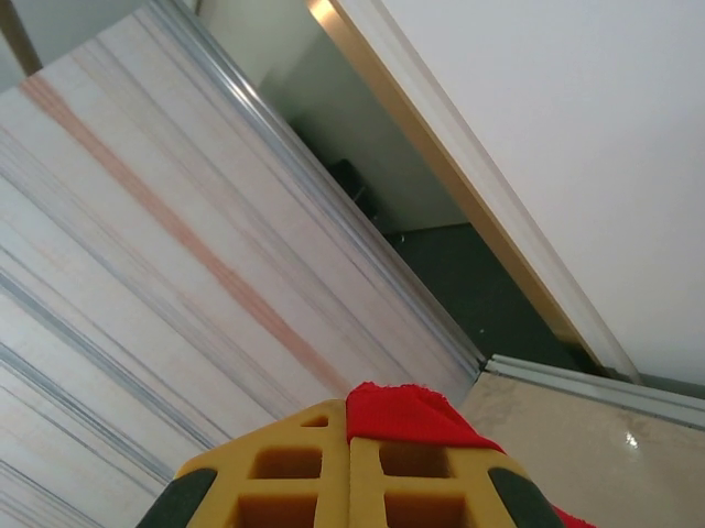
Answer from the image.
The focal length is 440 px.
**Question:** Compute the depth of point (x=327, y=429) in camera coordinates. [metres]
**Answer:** 0.076 metres

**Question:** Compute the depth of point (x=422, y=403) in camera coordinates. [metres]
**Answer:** 0.083 metres

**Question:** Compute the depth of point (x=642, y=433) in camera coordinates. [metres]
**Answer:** 0.610 metres

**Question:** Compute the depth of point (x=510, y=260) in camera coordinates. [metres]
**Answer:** 0.749 metres

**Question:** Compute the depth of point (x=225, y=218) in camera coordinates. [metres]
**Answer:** 0.754 metres

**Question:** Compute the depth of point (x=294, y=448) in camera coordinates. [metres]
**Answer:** 0.072 metres

